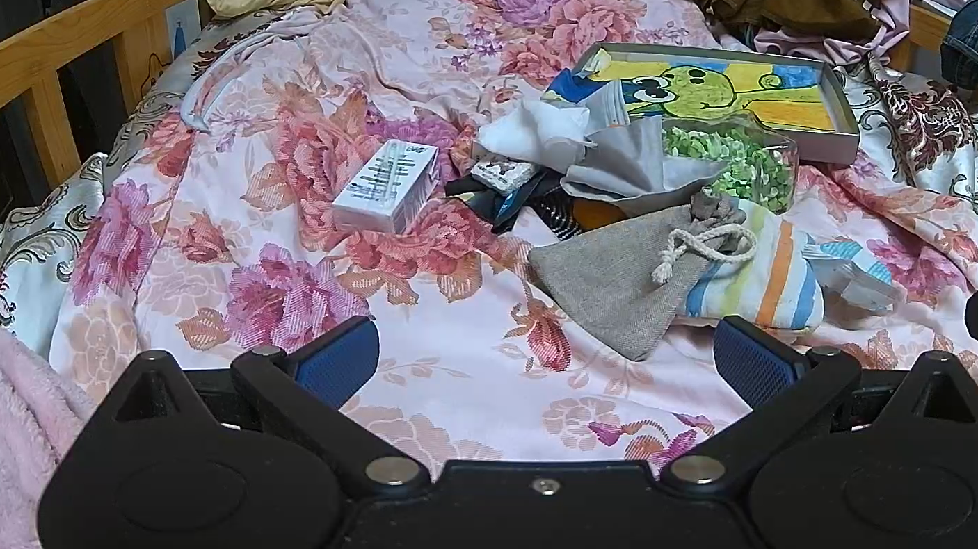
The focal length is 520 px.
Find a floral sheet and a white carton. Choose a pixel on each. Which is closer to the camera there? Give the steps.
Floral sheet: pixel (213, 251), depth: about 29.3 cm
White carton: pixel (391, 188), depth: about 41.4 cm
Comparison: 29.3 < 41.4
Closer: floral sheet
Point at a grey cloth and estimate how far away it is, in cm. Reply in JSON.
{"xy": [596, 273], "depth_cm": 33.1}
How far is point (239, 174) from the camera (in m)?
0.353
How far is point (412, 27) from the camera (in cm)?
76.6
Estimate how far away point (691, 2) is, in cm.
90.7
